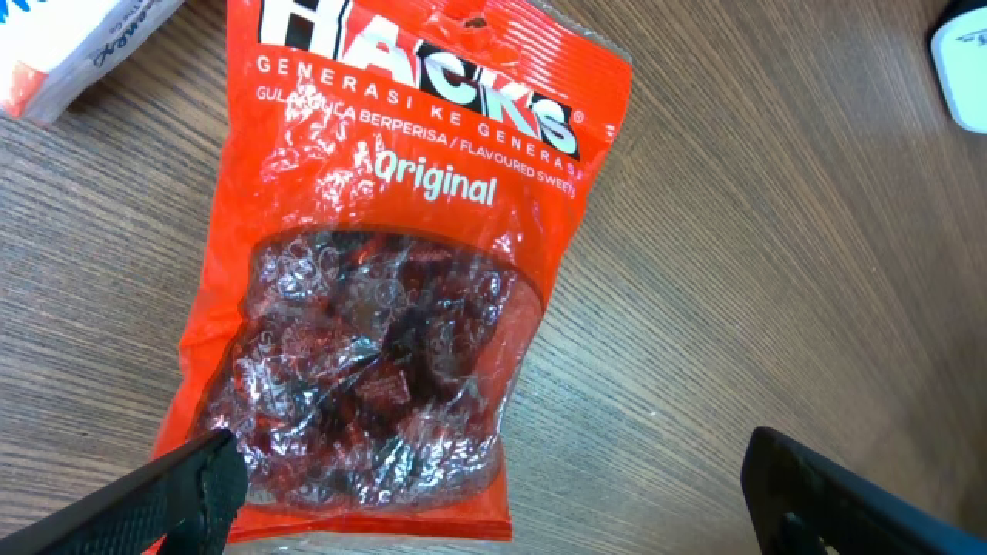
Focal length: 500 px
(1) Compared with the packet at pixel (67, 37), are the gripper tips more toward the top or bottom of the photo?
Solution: bottom
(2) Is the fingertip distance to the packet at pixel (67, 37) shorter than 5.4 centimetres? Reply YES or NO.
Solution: NO
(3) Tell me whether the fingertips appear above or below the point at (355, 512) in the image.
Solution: above
